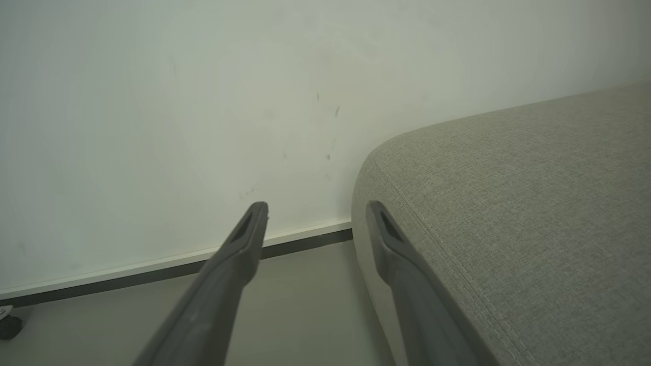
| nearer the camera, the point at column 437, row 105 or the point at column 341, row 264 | The point at column 437, row 105 |
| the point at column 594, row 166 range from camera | 21 cm |
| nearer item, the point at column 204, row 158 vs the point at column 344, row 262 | The point at column 204, row 158 |
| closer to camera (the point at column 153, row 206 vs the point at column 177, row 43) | The point at column 177, row 43 |
